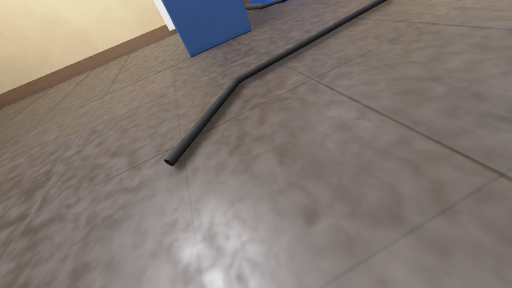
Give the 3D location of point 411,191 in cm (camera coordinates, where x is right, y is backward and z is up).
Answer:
(24.8, -30.6, -7.6)

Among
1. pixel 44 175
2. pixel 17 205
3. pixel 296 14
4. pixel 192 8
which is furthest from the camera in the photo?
pixel 296 14

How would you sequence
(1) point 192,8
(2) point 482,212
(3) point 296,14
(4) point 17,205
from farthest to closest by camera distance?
(3) point 296,14
(1) point 192,8
(4) point 17,205
(2) point 482,212

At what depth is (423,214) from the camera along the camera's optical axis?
279 mm

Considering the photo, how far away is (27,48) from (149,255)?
3111mm

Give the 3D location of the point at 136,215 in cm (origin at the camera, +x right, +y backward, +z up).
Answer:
(-27.4, -44.0, -16.4)

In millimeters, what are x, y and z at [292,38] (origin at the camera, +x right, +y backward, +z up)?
(191, -1004, 553)

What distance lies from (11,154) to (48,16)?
1.945m

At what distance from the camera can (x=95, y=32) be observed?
2203 mm

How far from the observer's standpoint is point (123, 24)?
225.3cm

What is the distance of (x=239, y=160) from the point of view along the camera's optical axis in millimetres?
470

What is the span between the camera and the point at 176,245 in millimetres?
358

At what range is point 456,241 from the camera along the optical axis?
24.7 cm

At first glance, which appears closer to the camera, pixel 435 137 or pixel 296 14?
pixel 435 137

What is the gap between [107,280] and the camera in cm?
34.8

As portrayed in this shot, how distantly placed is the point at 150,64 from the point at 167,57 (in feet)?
0.495

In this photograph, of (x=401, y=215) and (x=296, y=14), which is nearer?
(x=401, y=215)

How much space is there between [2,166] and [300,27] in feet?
5.447

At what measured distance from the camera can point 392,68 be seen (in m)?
0.557

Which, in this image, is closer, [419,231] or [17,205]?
[419,231]

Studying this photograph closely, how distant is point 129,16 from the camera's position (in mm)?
2234

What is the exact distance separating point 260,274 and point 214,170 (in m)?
0.251

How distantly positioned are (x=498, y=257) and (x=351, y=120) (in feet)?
0.997
